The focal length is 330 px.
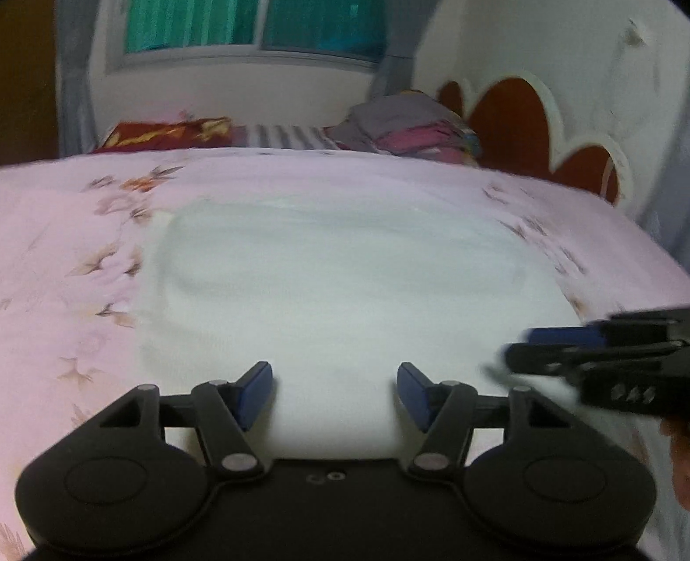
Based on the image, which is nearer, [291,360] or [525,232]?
[291,360]

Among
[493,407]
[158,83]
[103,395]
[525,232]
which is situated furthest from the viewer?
[158,83]

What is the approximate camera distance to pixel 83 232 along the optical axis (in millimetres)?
221

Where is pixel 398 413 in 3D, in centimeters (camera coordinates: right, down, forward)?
(2.7, 6.6, 15.1)

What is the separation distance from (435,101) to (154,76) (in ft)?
4.782

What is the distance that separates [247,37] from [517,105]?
4.539 ft

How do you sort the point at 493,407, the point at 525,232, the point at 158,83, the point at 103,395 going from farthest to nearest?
1. the point at 158,83
2. the point at 525,232
3. the point at 103,395
4. the point at 493,407

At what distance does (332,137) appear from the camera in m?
1.519

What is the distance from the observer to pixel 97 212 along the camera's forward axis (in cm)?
25.1

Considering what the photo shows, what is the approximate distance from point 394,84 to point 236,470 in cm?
194.5

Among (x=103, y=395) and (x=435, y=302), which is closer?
(x=103, y=395)

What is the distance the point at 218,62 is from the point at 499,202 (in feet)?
5.194

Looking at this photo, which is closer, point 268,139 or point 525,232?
point 525,232

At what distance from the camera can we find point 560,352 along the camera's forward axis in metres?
0.150

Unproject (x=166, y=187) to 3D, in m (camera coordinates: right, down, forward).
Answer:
(-0.200, -0.106, 0.313)

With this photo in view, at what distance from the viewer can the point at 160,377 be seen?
14.0 centimetres

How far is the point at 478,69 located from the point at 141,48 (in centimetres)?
180.2

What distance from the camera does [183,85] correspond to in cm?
130.1

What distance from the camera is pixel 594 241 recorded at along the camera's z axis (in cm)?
45.9

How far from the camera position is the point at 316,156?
462 mm

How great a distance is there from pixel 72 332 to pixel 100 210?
0.172 metres

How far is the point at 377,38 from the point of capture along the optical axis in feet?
4.884

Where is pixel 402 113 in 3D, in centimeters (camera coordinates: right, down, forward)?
(27.0, -77.8, 135.4)
